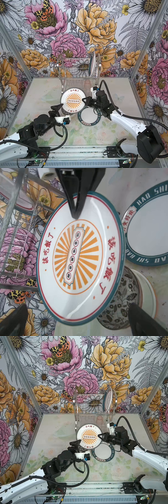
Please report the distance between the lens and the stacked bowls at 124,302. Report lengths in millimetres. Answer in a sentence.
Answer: From the lens, the stacked bowls at 124,302 is about 237 millimetres away.
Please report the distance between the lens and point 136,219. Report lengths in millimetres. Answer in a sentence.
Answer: From the lens, point 136,219 is about 331 millimetres away.
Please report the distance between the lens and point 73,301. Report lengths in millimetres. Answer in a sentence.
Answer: From the lens, point 73,301 is about 162 millimetres away.
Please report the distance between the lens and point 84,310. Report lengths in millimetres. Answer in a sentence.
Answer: From the lens, point 84,310 is about 138 millimetres away.
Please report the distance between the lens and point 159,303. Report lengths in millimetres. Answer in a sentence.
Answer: From the lens, point 159,303 is about 230 millimetres away.
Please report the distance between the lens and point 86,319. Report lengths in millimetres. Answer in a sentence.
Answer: From the lens, point 86,319 is about 128 millimetres away.
